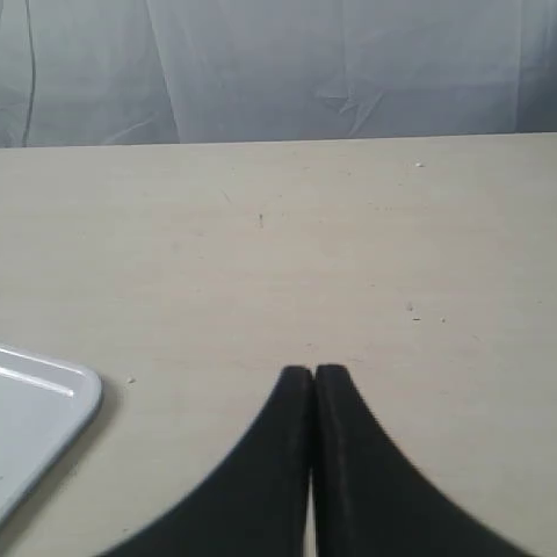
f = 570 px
The lateral correction needed for the tray at (17, 406) is to the left.
Relative to the camera, the tray at (17, 406) sits at a depth of 0.350 meters.
